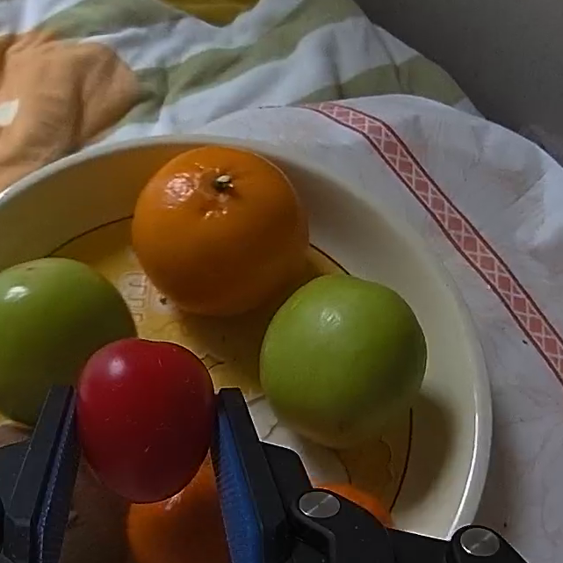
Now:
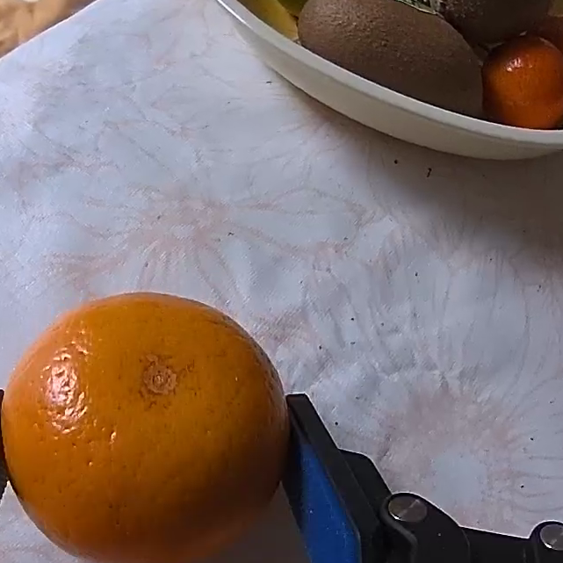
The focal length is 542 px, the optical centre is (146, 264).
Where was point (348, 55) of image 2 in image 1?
out of view
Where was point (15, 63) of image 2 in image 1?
out of view
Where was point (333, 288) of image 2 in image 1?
out of view
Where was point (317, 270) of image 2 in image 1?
out of view
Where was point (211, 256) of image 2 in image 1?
out of view
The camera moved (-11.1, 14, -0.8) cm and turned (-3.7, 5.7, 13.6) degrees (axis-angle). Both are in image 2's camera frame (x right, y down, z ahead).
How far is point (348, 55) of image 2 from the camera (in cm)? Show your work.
Match in image 1: out of view, so can't triangulate
Estimated depth: about 13.8 cm
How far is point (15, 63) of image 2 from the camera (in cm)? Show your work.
Match in image 1: out of view, so can't triangulate
Estimated depth: about 20.4 cm
